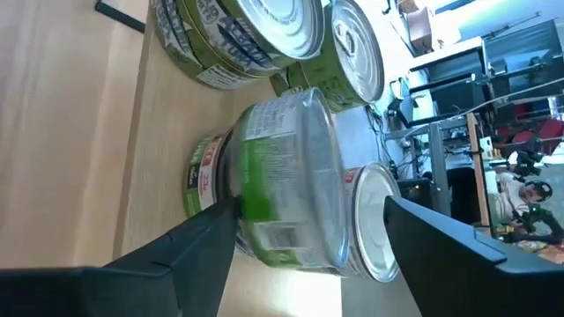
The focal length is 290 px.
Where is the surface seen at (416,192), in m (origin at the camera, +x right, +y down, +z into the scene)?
(1.178, 0.310, 2.629)

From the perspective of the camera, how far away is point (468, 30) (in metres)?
3.960

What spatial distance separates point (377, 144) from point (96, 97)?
9.610ft

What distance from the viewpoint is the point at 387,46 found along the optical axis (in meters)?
3.600

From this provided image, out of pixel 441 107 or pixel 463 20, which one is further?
pixel 463 20

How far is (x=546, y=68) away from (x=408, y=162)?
1.483m

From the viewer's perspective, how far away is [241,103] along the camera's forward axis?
205 millimetres

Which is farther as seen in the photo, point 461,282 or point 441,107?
point 441,107

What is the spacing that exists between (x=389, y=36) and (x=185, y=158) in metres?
4.183

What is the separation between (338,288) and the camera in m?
0.266

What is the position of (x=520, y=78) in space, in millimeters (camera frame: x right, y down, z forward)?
(2215, -766, 2705)

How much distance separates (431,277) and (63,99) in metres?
0.300

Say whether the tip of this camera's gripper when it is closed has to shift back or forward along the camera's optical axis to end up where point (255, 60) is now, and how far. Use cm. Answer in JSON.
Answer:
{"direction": "forward", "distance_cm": 4.4}

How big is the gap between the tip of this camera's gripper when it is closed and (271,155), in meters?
0.026

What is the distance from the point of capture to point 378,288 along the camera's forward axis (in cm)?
255.6

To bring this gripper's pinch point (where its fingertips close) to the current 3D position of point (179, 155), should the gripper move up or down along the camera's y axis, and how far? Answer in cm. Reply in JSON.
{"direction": "up", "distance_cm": 2.0}

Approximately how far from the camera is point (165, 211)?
0.152 metres

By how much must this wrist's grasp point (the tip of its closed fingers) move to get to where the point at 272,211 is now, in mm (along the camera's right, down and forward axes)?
(-17, 2, 1)

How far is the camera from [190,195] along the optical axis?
15.4 centimetres

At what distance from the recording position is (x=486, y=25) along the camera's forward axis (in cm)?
379.2

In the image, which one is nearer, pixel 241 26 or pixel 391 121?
pixel 241 26

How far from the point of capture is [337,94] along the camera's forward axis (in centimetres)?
21.3

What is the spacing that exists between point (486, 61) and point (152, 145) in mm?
3741

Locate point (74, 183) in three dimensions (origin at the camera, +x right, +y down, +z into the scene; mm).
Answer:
(-184, 21, 243)

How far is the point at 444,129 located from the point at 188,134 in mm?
3253

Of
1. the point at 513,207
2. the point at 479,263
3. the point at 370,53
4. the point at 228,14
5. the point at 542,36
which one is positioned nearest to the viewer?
the point at 479,263

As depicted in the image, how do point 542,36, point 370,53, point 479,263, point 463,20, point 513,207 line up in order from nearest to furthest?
point 479,263 → point 370,53 → point 513,207 → point 542,36 → point 463,20
